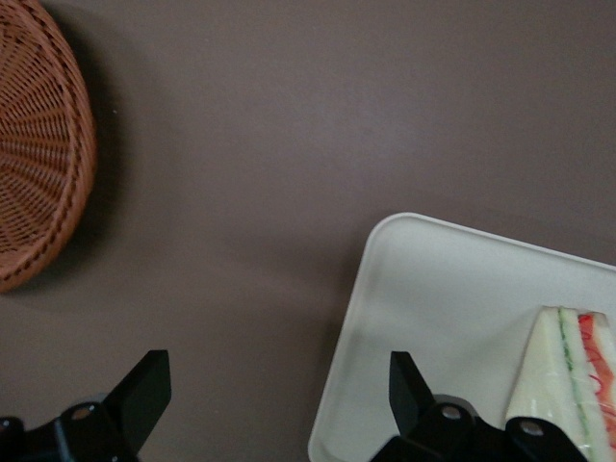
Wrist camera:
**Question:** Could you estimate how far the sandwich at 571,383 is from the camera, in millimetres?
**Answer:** About 267 mm.

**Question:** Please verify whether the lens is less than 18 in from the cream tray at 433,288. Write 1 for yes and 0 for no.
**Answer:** 1

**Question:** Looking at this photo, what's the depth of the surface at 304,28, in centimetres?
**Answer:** About 31.3 cm.

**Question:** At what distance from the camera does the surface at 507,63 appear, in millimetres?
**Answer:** About 294 mm.

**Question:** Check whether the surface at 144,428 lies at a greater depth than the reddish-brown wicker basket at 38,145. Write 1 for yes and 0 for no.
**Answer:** 0

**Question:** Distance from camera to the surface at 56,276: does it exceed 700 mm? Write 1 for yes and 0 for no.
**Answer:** 0

